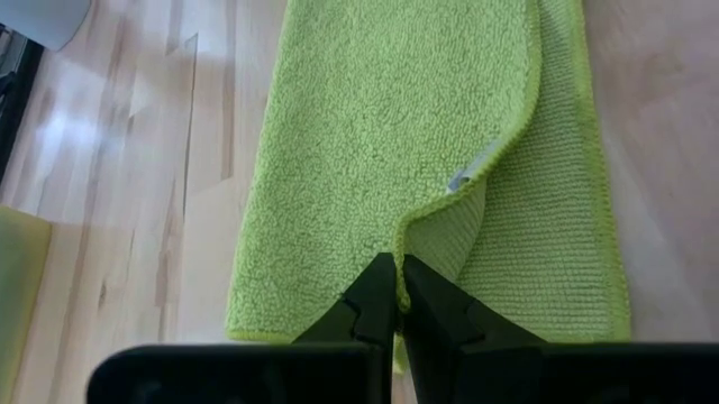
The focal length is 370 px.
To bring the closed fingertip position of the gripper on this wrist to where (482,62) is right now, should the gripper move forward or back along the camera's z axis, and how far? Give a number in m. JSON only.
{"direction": "forward", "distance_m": 0.041}

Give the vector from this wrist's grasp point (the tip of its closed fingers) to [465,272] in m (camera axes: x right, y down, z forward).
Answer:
(0.027, 0.005, 0.021)

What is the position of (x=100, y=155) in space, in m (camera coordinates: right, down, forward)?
(-0.242, -0.046, 0.332)

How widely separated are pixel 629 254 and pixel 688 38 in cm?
7.7

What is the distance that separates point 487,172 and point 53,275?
37.0 centimetres

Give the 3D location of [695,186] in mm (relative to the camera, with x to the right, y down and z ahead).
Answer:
(102, -6, 110)

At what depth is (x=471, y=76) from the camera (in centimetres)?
15.1

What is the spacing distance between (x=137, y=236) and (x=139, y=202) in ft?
0.091

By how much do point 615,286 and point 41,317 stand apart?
0.402m

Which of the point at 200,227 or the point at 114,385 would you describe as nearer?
the point at 114,385

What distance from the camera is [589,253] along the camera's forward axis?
11.5cm

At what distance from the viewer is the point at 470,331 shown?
0.061m

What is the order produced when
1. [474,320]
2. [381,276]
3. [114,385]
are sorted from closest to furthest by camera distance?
1. [114,385]
2. [474,320]
3. [381,276]

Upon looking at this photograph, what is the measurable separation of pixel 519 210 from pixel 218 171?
184 millimetres

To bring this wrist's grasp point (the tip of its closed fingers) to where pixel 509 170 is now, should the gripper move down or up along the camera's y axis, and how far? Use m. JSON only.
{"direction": "up", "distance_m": 0.032}

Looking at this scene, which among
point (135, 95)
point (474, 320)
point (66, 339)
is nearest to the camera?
point (474, 320)

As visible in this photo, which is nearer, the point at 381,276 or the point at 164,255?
the point at 381,276

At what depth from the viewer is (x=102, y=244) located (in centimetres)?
28.6

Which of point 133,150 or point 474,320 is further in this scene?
point 133,150

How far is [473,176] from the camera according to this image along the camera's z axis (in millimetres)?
128

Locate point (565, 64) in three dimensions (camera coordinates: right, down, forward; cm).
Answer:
(7.8, -5.4, 13.8)

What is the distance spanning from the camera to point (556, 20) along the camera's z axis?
0.145 m

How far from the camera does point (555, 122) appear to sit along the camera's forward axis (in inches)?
5.23

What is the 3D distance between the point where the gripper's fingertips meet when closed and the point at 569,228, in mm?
60

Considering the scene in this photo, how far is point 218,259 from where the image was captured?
0.210 metres

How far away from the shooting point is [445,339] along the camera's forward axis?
6.2cm

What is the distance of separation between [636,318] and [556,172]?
0.051 metres
